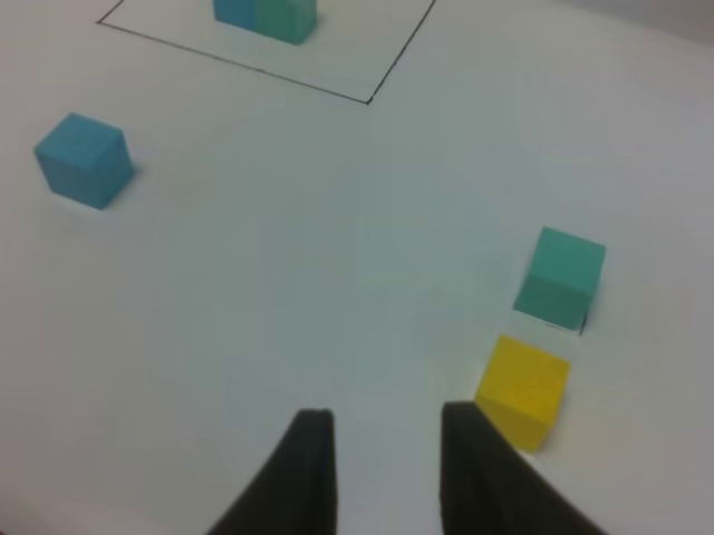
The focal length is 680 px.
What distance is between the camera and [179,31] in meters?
0.59

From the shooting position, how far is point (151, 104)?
529 mm

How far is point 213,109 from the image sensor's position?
53.1 cm

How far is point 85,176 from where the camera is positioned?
1.444 ft

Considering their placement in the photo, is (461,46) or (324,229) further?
(461,46)

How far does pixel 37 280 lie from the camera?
0.42 meters

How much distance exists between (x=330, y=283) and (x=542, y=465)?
16.6cm

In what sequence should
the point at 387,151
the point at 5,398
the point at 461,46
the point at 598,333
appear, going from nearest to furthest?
the point at 5,398, the point at 598,333, the point at 387,151, the point at 461,46

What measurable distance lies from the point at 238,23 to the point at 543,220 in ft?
1.03

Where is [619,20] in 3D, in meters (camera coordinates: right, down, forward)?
(0.247, -0.235, 0.650)

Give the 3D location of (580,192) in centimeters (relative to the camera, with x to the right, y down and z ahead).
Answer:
(16.4, -5.6, 50.5)

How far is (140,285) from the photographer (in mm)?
426

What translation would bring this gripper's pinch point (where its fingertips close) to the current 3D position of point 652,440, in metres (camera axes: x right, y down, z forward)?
(0.040, -0.005, -0.022)

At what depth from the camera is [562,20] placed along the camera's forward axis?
0.64 metres

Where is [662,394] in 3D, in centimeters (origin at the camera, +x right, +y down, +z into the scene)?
(17.9, 7.5, 40.7)

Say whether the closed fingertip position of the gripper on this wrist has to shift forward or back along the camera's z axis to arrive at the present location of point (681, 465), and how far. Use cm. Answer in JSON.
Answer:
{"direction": "back", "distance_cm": 2.9}

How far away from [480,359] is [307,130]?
0.23m

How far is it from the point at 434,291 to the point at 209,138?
0.685 ft

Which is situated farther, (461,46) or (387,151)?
(461,46)

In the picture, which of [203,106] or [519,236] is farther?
[203,106]

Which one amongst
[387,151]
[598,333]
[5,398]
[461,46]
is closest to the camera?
[5,398]

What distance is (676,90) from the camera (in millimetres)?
589

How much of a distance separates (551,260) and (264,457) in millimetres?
204

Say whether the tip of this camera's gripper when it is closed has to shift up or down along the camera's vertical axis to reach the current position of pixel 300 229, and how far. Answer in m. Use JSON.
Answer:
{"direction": "up", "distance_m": 0.057}

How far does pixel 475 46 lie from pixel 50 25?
36.6cm

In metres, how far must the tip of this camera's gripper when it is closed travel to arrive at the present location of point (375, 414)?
0.27

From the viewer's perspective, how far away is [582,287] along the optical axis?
0.40 m
